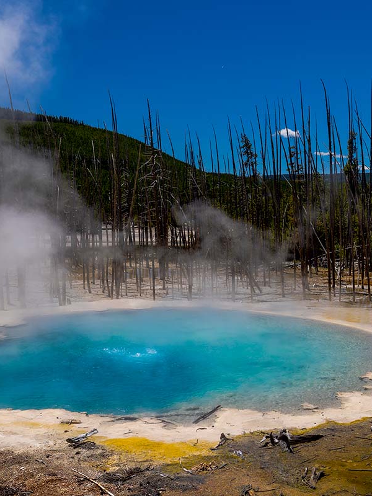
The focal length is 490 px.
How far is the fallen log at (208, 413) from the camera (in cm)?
605.9
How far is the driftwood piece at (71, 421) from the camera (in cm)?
579.7
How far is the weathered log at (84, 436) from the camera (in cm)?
506.6
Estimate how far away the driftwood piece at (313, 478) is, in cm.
427.3
